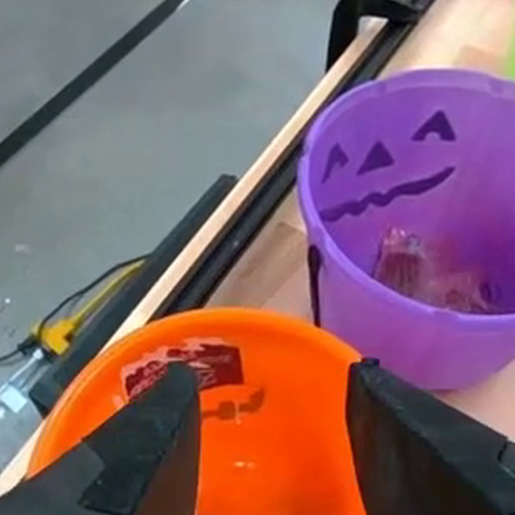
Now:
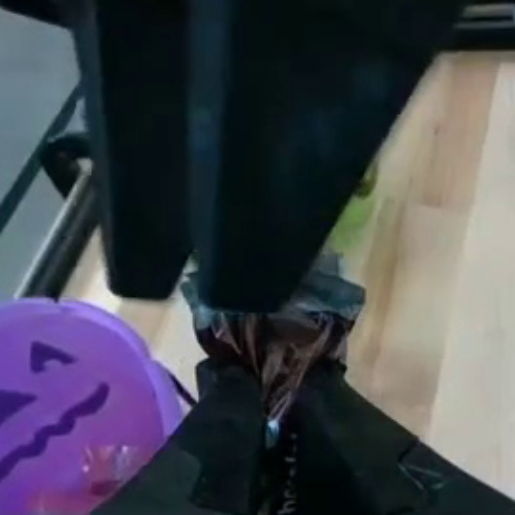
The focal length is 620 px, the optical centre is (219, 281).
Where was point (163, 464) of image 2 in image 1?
on the gripper
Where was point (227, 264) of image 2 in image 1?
moved
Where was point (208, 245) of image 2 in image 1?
moved
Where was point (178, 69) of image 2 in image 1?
out of view
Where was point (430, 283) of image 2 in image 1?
out of view
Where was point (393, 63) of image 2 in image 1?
moved
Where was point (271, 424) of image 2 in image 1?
on the gripper
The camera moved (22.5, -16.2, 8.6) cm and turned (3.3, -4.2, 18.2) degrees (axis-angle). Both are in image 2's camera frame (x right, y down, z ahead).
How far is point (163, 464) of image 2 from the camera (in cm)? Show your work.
Match in image 1: it moves with the camera, so can't triangulate
Depth ≈ 6.9 cm
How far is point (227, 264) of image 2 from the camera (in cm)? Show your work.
Match in image 1: it moved, so can't triangulate
Depth ≈ 7.3 cm
